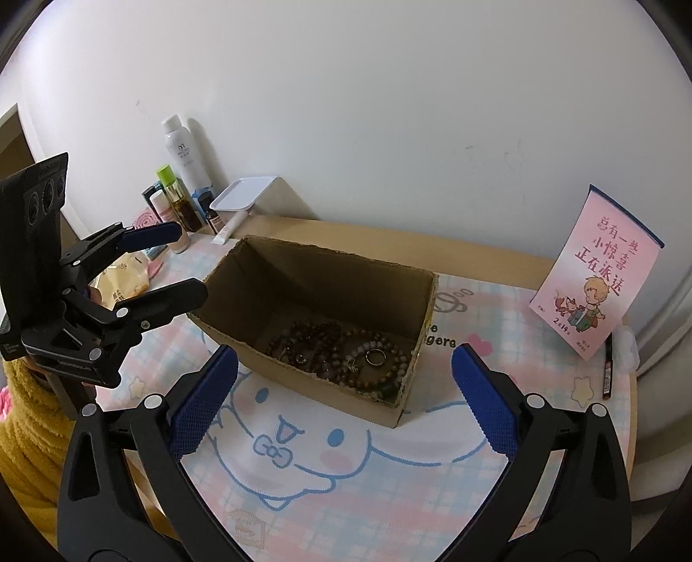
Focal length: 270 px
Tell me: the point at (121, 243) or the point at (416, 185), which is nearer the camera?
point at (121, 243)
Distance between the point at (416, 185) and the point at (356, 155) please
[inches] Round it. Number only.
4
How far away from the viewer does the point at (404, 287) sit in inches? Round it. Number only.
8
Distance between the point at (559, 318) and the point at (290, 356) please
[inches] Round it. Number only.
11
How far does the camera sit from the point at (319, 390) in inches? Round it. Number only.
7
